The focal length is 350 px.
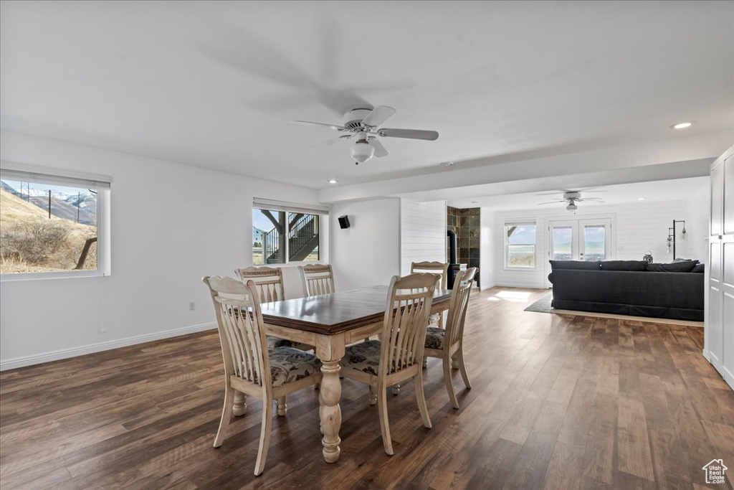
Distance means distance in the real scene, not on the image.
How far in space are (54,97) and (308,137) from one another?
6.79 ft

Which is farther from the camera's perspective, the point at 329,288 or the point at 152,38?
the point at 329,288

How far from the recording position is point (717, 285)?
3.35m

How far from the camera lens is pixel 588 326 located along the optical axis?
17.1 feet

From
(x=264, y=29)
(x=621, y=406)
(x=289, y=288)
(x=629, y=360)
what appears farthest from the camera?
(x=289, y=288)

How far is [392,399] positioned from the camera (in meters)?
2.75

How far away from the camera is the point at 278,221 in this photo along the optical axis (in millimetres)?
6395

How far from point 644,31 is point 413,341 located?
2210 mm

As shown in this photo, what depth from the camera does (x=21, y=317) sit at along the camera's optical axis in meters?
3.56

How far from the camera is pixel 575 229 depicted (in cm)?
955

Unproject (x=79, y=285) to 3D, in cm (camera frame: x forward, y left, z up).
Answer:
(393, 322, -45)

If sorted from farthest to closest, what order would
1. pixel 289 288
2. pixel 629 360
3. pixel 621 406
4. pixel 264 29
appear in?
1. pixel 289 288
2. pixel 629 360
3. pixel 621 406
4. pixel 264 29

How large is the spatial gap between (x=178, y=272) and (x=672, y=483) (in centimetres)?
513

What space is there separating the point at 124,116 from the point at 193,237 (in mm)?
2115

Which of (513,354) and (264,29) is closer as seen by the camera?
(264,29)

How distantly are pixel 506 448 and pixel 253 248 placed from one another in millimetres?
4769

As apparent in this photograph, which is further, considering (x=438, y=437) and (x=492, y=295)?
(x=492, y=295)

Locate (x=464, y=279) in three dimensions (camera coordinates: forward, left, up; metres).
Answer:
(2.68, -0.75, -0.26)

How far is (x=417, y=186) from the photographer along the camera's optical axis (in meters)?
5.70

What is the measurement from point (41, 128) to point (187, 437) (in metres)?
3.33

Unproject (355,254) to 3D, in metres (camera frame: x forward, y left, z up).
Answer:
(6.83, 0.22, -0.18)

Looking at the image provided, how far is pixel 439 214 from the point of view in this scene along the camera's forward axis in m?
7.78

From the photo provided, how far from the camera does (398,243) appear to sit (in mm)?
6301
